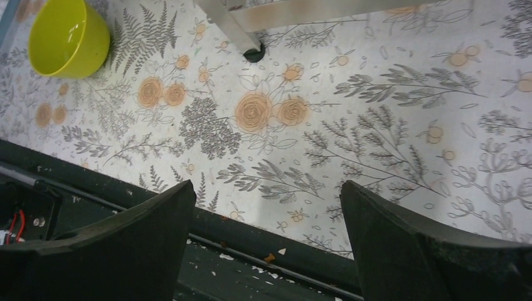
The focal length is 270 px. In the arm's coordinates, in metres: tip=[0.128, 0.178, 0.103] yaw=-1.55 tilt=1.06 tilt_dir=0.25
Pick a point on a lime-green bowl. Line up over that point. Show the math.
Lime-green bowl: pixel (69, 34)
Going straight down, the gripper lands at: (312, 188)
Gap right in the picture ≈ -0.335 m
Gap up in the picture ≈ 0.219 m
Picture right, in the arm's axes = (cos(yaw), sin(yaw)) = (cos(-1.55), sin(-1.55)) = (0.021, -1.000)
Picture up, in the arm's axes = (-sin(yaw), cos(yaw)) = (1.000, 0.021)
Move = gap right · picture right + gap up · picture up = -0.335 · (0.021, -1.000) + 0.219 · (1.000, 0.021) = (0.212, 0.340) m
Target = tip + move = (0.128, 0.178) + (0.212, 0.340) = (0.340, 0.518) m
Distance to move = √(0.212² + 0.340²) = 0.401 m
Lined up before moving (within 0.02 m)? 0.401 ≥ 0.02, so no
